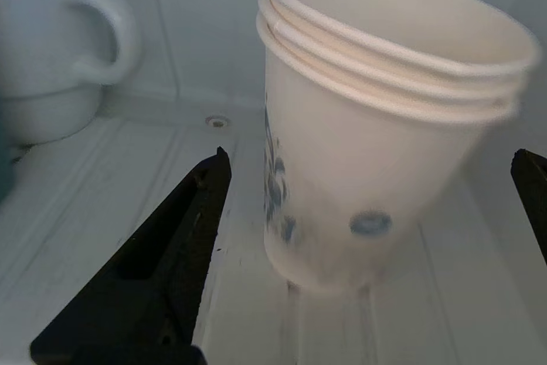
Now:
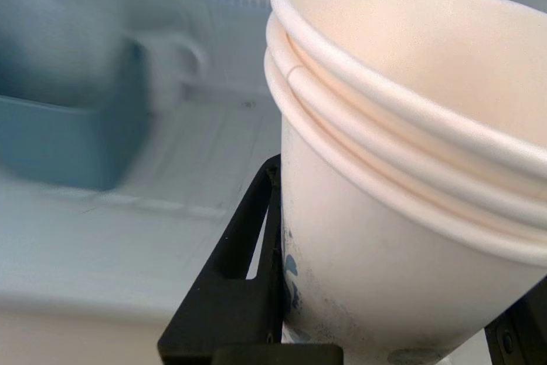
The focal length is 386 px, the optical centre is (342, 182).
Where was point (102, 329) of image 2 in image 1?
out of view
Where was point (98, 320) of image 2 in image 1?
out of view
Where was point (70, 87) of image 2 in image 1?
out of view
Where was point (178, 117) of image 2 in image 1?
[86, 148]
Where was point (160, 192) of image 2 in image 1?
[21, 321]
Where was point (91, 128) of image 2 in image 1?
out of view
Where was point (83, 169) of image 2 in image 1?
out of view
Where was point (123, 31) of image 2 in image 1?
out of view
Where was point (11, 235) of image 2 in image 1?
out of view
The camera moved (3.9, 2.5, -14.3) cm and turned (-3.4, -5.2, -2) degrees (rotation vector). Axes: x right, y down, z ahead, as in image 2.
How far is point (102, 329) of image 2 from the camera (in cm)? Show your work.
Same point in image 1: out of view, so can't triangulate
Estimated depth ≈ 25.5 cm
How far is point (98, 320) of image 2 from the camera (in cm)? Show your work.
Same point in image 1: out of view, so can't triangulate
Estimated depth ≈ 25.8 cm
